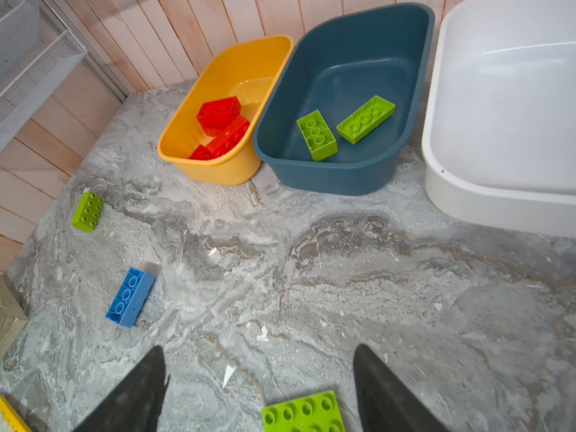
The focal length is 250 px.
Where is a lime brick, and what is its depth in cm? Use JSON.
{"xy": [86, 218], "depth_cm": 46.4}
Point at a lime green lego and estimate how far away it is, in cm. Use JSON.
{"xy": [306, 419], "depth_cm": 20.1}
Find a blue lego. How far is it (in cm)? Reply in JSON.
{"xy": [128, 302], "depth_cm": 32.5}
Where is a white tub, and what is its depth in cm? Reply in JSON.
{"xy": [526, 144], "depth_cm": 24.1}
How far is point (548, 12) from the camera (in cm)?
25.7
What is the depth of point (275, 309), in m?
0.26
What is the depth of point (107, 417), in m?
0.06
